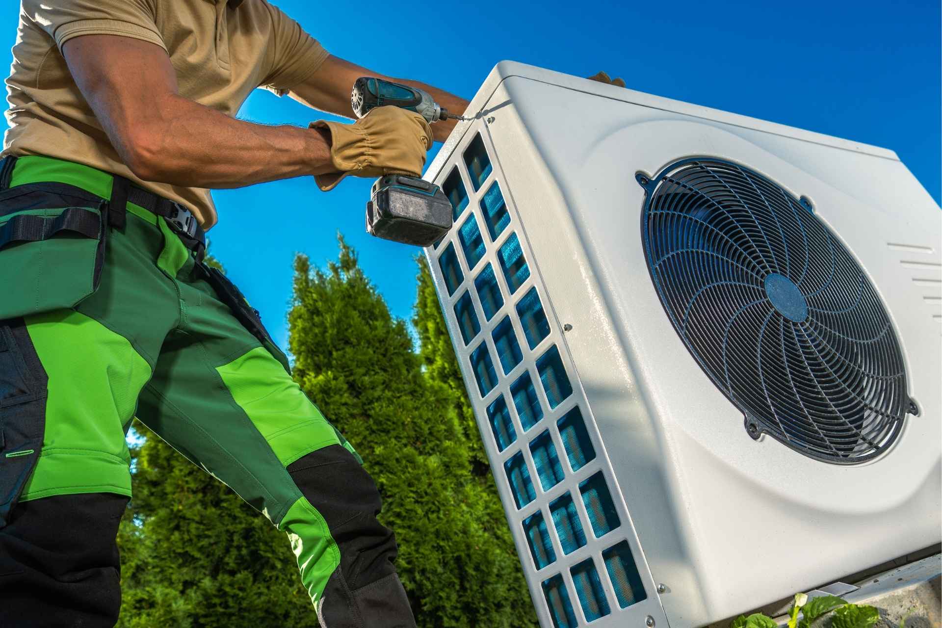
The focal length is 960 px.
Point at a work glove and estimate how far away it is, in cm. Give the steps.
Position in the image: (377, 145)
Edges: (314, 176), (431, 132)
Apparent size = √((431 - 314)² + (176 - 132)²) = 125 px
Physical size ≈ 15.6 cm
Distance from the camera = focal length × physical size / apparent size = 960 × 15.6 / 125 = 119.8 cm
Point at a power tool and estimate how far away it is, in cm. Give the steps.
Position in the image: (403, 191)
Edges: (388, 82), (416, 244)
Apparent size = √((416 - 388)² + (244 - 82)²) = 164 px
Physical size ≈ 20.5 cm
Distance from the camera = focal length × physical size / apparent size = 960 × 20.5 / 164 = 120.0 cm
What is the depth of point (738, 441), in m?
1.317
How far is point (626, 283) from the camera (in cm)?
134.7
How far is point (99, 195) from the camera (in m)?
1.143
